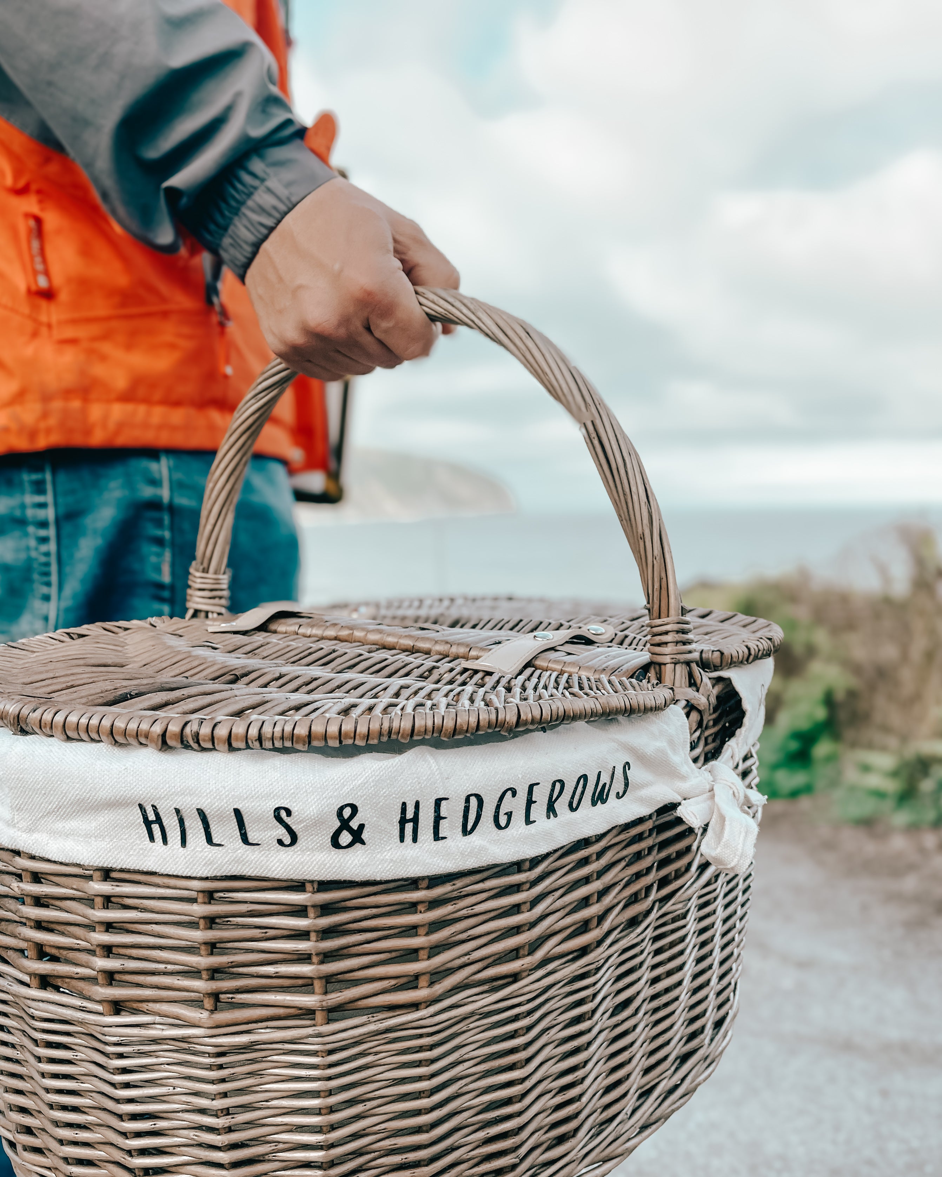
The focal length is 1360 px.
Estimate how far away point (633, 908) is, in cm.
68.6
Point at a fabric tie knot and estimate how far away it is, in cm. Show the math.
Position in the image: (724, 817)
Opposite edges: (714, 761), (736, 874)
Span in the image = sqrt((736 - 714)^2 + (874 - 761)^2) = 115 px
Actual span ≈ 5.9 cm
Depth = focal length * actual span / span in the image = 1360 * 5.9 / 115 = 69.8 cm
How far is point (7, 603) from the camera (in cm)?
88.3
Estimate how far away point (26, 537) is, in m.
0.871
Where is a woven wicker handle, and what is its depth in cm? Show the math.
Position in the image: (575, 404)
Opposite edges: (221, 446), (652, 492)
Span in the image = sqrt((652 - 221)^2 + (492 - 446)^2) = 433 px
Actual span ≈ 22.3 cm
Depth = focal length * actual span / span in the image = 1360 * 22.3 / 433 = 70.0 cm
